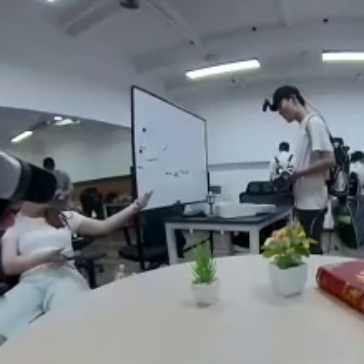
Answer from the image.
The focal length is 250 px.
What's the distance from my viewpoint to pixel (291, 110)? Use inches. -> 69.7 inches
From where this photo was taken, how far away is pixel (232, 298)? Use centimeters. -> 49.8 centimeters
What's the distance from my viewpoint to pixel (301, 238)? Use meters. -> 0.471 meters
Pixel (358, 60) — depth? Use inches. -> 143.6 inches
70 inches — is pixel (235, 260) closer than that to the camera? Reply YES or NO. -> YES
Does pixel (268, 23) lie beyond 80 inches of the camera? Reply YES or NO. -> YES
